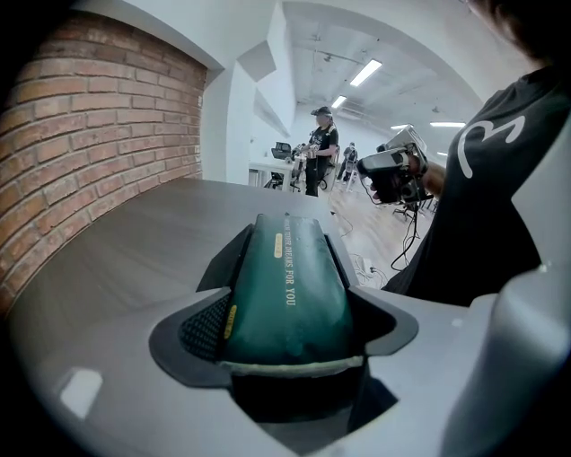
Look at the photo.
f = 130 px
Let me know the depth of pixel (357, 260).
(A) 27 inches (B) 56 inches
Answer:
B
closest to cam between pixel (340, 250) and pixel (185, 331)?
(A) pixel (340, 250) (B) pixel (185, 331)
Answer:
B
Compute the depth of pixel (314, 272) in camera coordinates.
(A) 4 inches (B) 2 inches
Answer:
A
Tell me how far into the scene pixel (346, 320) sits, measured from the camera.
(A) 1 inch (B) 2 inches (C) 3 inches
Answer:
C
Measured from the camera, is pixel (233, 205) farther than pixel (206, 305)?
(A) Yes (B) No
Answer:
A
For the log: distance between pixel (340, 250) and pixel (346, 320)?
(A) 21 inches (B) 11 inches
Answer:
B
